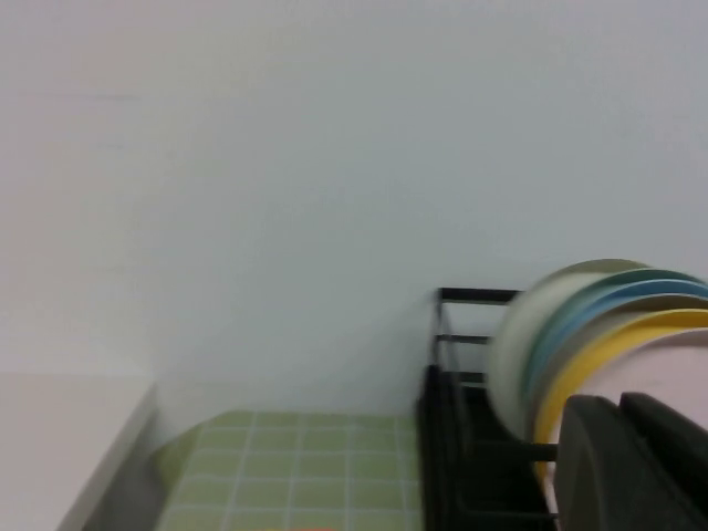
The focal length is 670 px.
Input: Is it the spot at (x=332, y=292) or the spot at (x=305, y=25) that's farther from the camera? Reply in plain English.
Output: The spot at (x=332, y=292), it's more distant.
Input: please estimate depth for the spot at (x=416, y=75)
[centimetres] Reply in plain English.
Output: It's roughly 55.3 centimetres from the lens.
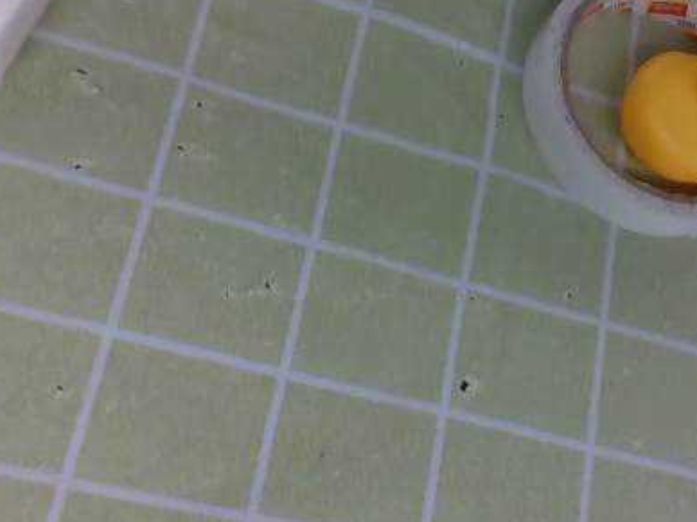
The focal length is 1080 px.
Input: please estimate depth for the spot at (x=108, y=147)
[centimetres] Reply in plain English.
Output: It's roughly 29.0 centimetres from the lens.
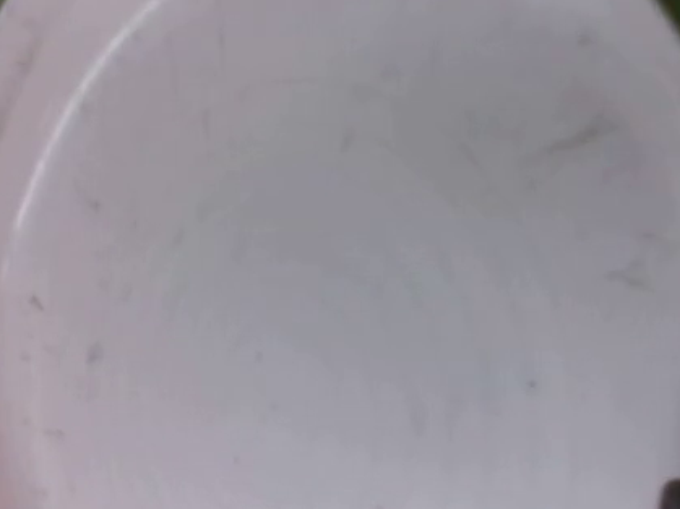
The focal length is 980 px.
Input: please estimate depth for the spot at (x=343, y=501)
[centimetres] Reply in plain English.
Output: It's roughly 17.4 centimetres from the lens.
